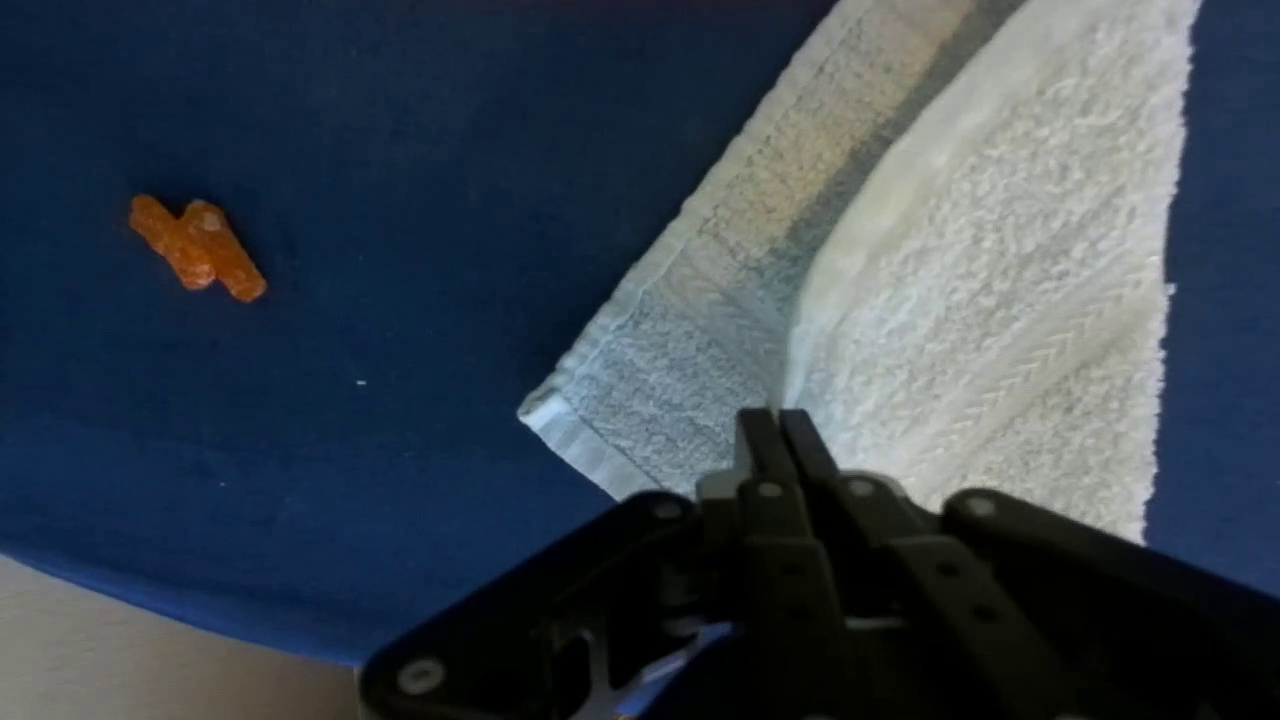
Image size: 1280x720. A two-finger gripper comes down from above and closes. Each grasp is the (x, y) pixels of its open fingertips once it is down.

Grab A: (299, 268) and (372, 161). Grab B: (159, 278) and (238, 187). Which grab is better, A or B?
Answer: B

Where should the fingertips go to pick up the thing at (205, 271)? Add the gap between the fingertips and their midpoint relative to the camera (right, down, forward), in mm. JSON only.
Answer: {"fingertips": [[166, 291], [248, 188]], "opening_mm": 43, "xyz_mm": [-128, -36, 214]}

